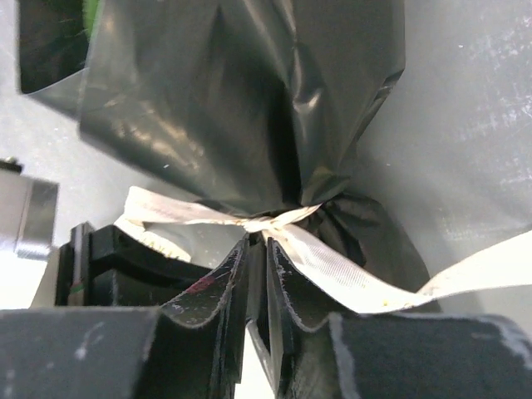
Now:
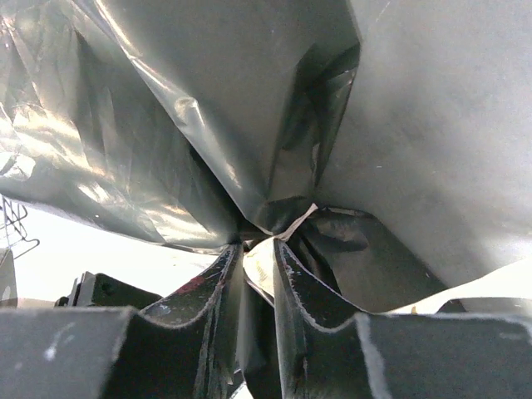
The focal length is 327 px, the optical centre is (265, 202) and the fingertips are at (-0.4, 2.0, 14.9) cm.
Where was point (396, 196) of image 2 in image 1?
[401, 190]
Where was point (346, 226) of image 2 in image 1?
[362, 207]
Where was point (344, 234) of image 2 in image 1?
[361, 214]
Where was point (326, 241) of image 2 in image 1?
[347, 217]
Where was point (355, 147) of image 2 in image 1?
[370, 146]
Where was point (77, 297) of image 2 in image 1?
[92, 245]
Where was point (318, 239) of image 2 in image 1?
[341, 215]
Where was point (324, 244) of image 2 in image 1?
[346, 219]
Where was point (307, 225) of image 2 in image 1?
[332, 203]
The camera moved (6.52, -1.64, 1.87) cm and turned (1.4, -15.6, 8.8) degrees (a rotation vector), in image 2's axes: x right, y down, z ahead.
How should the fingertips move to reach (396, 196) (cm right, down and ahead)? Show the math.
In image 1: (401, 190)
Lens distortion: small
With the camera's turn undone = (401, 190) rotated by (-1.4, 15.6, -8.8) degrees = (518, 165)
Disparity in x = 518 - 396 = 122 px
Pixels from centre = 518 - 265 = 253 px
Depth = (focal length * move right - pixels from centre * move ahead) / disparity = (327 * 6.52 - 253 * 1.87) / 122 = (2132.04 - 473.11) / 122 = 1658.93 / 122 = 13.6 cm
Right of the camera = (x - centre x) * depth / focal length = (396 - 265) * 13.6 / 327 = 5.4 cm
Down from the camera = (y - centre y) * depth / focal length = (196 - 202) * 13.6 / 327 = -0.2 cm
Offset = (right, down, depth) - fingertips = (5.4, -0.2, 13.6) - (-0.4, 2.0, 14.9) = (5.8, -2.2, -1.3) cm
Is that point where the fingertips would close? no
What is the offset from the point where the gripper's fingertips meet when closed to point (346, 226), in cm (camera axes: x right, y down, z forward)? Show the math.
In image 1: (362, 207)
Lens distortion: small
With the camera's turn undone = (362, 207) rotated by (-1.4, 15.6, -8.8) degrees = (470, 192)
Disparity in x = 470 - 346 = 124 px
Pixels from centre = 470 - 265 = 205 px
Depth = (focal length * move right - pixels from centre * move ahead) / disparity = (327 * 6.52 - 205 * 1.87) / 124 = (2132.04 - 383.35) / 124 = 1748.69 / 124 = 14.1 cm
Right of the camera = (x - centre x) * depth / focal length = (346 - 265) * 14.1 / 327 = 3.5 cm
Down from the camera = (y - centre y) * depth / focal length = (226 - 202) * 14.1 / 327 = 1.0 cm
Offset = (right, down, depth) - fingertips = (3.5, 1.0, 14.1) - (-0.4, 2.0, 14.9) = (3.9, -1.0, -0.8) cm
Is that point where the fingertips would close? maybe
